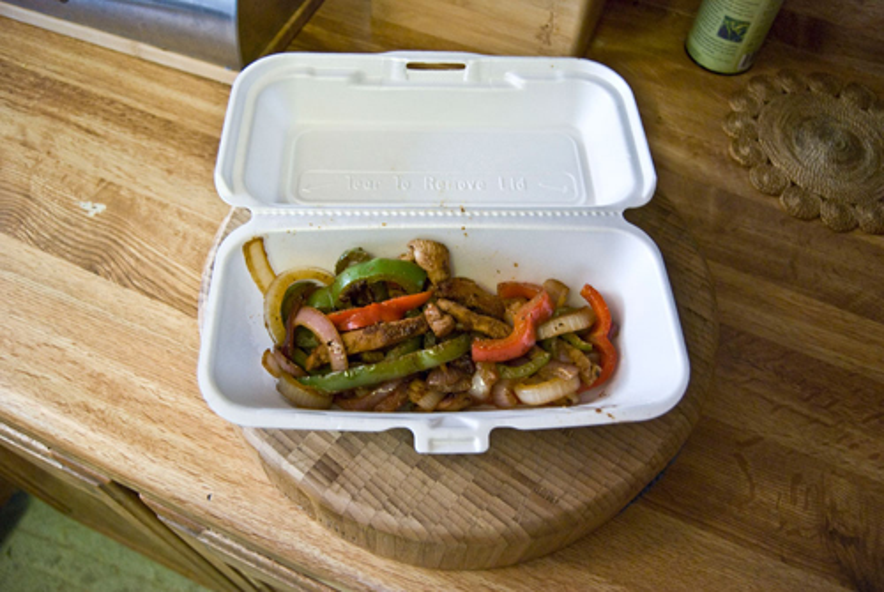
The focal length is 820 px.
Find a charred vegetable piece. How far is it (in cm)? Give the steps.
Pixel: (389, 368)
Endpoints: (301, 382), (469, 347)
Apparent size = √((469 - 301)² + (382 - 347)²) = 172 px
Real size ≈ 8.1 cm
Depth = focal length × real size / apparent size = 820 × 8.1 / 172 = 38.6 cm
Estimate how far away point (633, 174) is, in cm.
43.0
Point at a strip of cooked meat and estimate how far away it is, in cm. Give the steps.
Pixel: (372, 338)
Endpoints: (306, 361), (425, 322)
Apparent size = √((425 - 306)² + (361 - 322)²) = 125 px
Real size ≈ 6.0 cm
Depth = focal length × real size / apparent size = 820 × 6.0 / 125 = 39.4 cm
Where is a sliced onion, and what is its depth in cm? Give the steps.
Pixel: (280, 294)
Endpoints: (266, 326), (310, 267)
Apparent size = √((310 - 266)² + (326 - 267)²) = 74 px
Real size ≈ 3.6 cm
Depth = focal length × real size / apparent size = 820 × 3.6 / 74 = 39.9 cm
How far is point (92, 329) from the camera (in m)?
0.436
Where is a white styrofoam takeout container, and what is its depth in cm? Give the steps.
Pixel: (446, 188)
Endpoints: (216, 184), (655, 244)
Apparent size = √((655 - 216)² + (244 - 184)²) = 443 px
Real size ≈ 24.4 cm
Depth = focal length × real size / apparent size = 820 × 24.4 / 443 = 45.2 cm
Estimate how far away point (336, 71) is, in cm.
46.8
